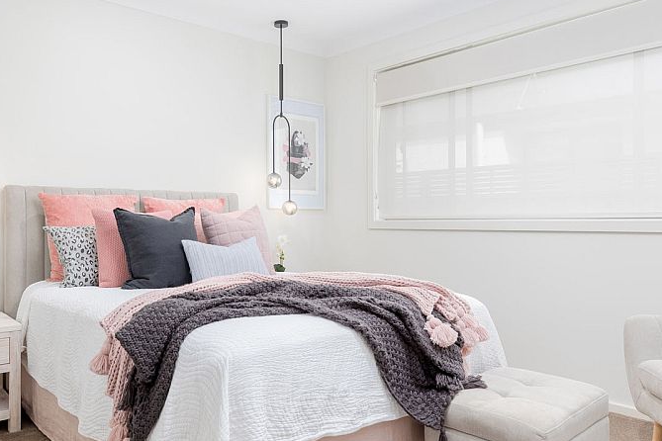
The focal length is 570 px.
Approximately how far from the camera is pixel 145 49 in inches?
149

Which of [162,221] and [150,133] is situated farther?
[150,133]

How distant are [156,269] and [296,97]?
240cm

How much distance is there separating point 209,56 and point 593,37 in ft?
8.12

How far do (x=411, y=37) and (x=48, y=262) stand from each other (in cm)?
299

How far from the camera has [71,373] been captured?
2.25 metres

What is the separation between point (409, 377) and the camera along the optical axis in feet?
6.80

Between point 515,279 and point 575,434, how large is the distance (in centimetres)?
182

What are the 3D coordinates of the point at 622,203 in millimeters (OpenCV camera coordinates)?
(1589, -90, 3371)

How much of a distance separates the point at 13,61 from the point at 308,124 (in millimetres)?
2353

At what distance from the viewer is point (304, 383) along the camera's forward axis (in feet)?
5.80

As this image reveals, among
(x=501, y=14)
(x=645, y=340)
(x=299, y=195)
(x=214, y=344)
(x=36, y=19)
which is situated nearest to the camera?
(x=214, y=344)

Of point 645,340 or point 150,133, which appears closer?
point 645,340

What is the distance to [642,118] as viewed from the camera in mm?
3326

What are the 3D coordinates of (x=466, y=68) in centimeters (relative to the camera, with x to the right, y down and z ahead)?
(89, -102, 403)

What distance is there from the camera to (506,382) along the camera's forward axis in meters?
2.26

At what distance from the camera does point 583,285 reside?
3450 mm

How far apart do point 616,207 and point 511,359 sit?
112 centimetres

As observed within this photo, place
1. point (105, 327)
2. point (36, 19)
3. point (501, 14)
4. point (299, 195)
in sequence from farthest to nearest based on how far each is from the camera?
point (299, 195) → point (501, 14) → point (36, 19) → point (105, 327)

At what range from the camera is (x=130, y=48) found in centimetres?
370

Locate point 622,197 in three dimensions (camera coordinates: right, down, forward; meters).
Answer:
(1.59, -0.12, 3.37)

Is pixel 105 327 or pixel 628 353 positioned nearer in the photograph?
pixel 105 327

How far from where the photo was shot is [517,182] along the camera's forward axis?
383 cm
